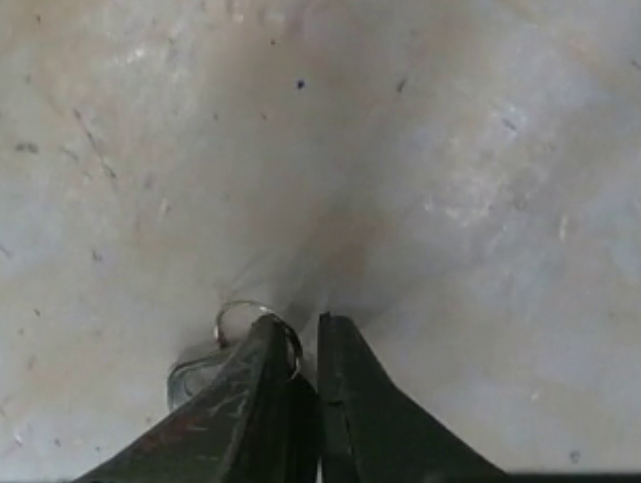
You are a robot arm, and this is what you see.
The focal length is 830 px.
### Taking depth into account, what's the distance between the spot at pixel (504, 111) and the spot at pixel (345, 142) (centimeters)? Digits only.
2.7

### Is the spot at pixel (415, 456) at less than 20 cm from the camera? Write 1 for yes and 0 for no.
1

### distance the spot at pixel (415, 456) and the spot at pixel (17, 176)
Measure in centimeters. Digits only.
9.2

### Is the spot at pixel (178, 113) in excess of 11 cm from the lens? Write 1 for yes and 0 for no.
1

